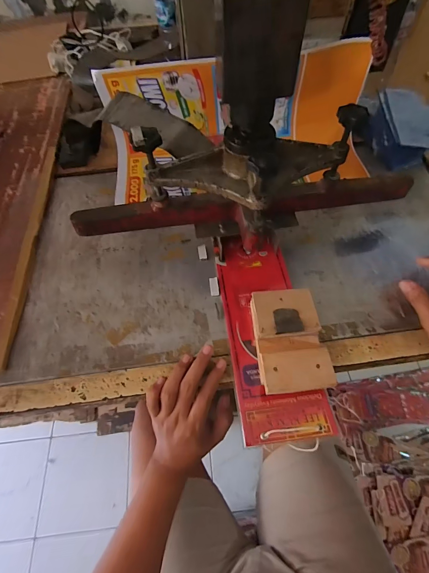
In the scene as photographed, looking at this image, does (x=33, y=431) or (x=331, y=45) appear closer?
(x=331, y=45)

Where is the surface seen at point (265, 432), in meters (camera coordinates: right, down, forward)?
(0.057, 0.163, 0.336)

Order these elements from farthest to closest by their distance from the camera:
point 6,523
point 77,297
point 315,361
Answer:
point 6,523 > point 77,297 > point 315,361

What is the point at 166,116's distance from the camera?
0.430 m

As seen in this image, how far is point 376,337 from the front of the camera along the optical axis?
40.2cm

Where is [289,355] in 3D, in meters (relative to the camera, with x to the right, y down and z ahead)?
(0.088, 0.081, 0.353)

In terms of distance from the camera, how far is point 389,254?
46.0cm

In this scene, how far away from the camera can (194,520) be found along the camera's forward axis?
1.633 feet

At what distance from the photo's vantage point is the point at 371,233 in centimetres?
49.3

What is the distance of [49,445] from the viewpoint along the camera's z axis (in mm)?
1159

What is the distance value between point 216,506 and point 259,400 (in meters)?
0.300

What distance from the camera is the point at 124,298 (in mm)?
442

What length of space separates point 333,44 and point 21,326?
2.121ft

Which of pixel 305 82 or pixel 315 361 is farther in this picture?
pixel 305 82

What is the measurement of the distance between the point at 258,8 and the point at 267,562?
646 millimetres

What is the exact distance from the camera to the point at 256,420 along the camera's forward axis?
344 mm

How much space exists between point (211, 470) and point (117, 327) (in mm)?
919

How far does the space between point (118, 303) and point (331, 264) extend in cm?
32.5

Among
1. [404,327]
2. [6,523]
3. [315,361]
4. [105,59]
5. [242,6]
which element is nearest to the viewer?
[242,6]

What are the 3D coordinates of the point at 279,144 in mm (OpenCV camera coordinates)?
(78, -169, 361)

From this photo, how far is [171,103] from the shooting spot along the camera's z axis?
0.567 m

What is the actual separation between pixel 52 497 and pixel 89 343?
105.8 cm
